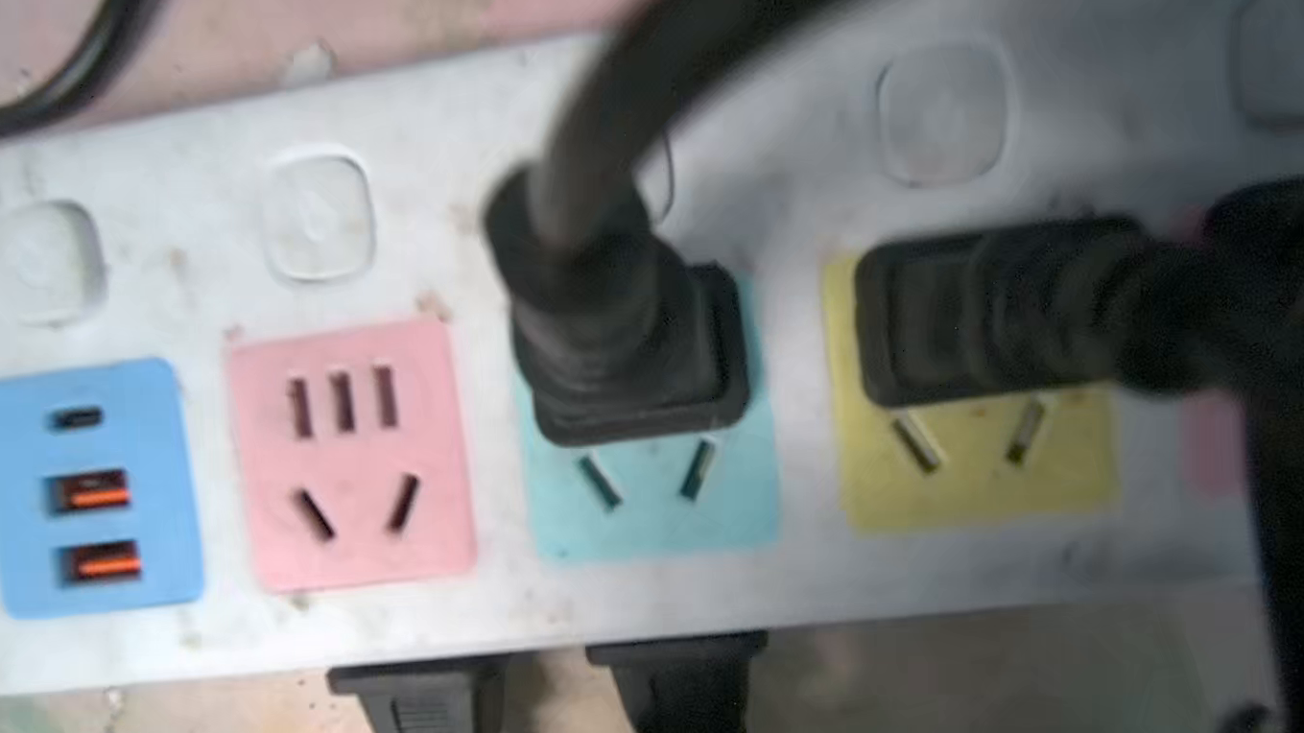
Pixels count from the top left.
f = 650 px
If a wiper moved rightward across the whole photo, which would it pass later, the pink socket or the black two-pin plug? The black two-pin plug
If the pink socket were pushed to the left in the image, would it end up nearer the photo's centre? No
